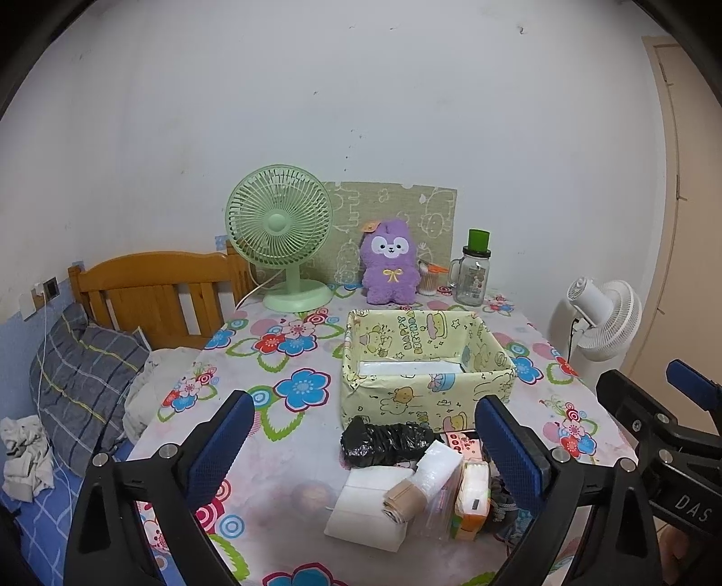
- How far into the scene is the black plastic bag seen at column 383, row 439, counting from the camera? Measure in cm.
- Estimated at 26.9 cm.
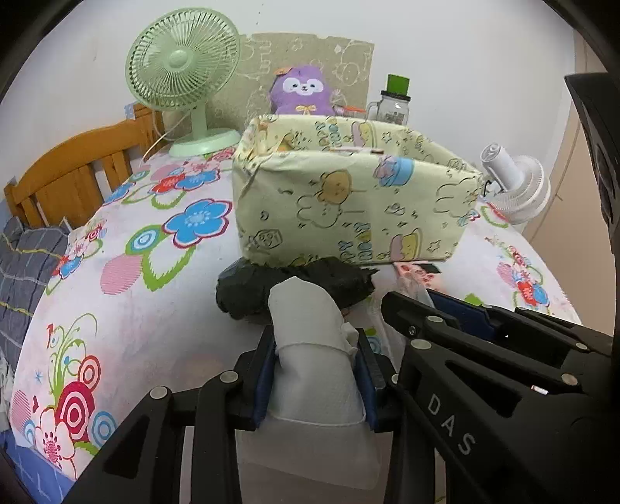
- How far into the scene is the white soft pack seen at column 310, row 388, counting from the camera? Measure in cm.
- Estimated at 7.7 cm.
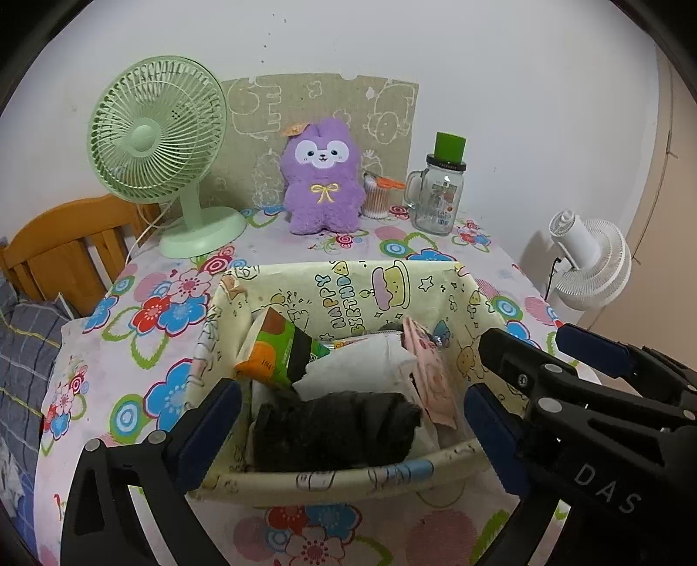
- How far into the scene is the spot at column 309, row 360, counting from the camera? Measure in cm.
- Estimated at 20.1 cm.
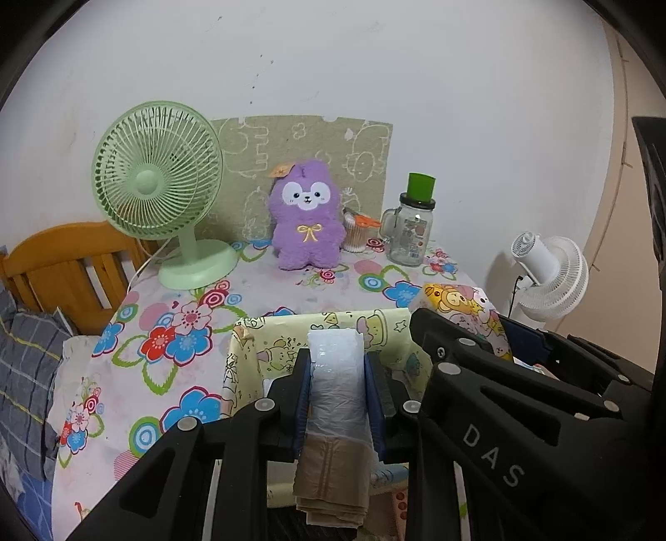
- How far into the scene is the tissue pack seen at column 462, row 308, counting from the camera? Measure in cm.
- Estimated at 12.3 cm.
